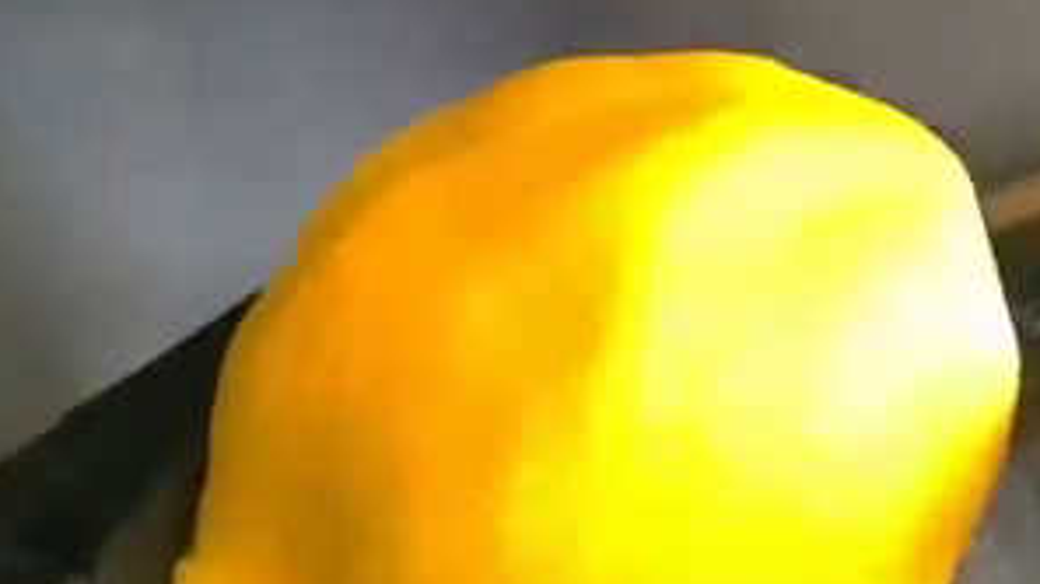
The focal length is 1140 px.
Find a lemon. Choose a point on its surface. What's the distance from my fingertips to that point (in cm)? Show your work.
Where the fingertips would meet: at (575, 332), depth ≈ 10.9 cm
Lemon: at (618, 389), depth ≈ 7.0 cm
Ahead = object depth − fingertip depth = 7.0 − 10.9 = -3.9 cm
Right of the fingertips ≈ -0.1 cm
Down from the fingertips ≈ -0.3 cm
Total distance = √(ahead² + right² + down²) = √((-3.9)² + (-0.1)² + (-0.3)²) = 3.9 cm
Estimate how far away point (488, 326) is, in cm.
7.2
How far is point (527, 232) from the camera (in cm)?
7.5
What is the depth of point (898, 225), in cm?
7.6
